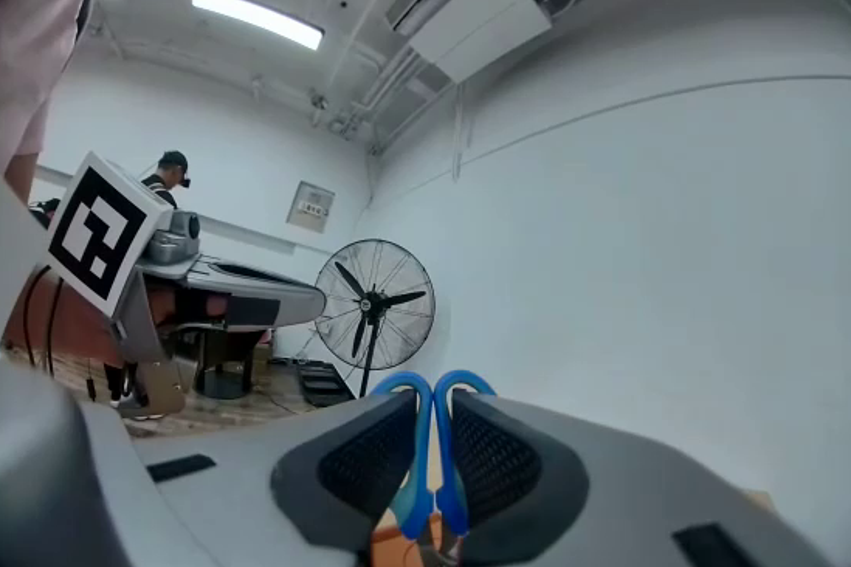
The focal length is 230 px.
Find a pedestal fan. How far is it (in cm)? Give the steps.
Location: (374, 324)
Edges: (337, 252), (409, 357)
Size in the image = sqrt((409 - 337)^2 + (357 - 252)^2) = 127 px
Real size ≈ 73.2 cm
Distance = focal length * real size / size in the image = 230 * 73.2 / 127 = 132.6 cm
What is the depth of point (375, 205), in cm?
261.8
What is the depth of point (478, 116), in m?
1.553
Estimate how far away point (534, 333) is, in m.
0.885
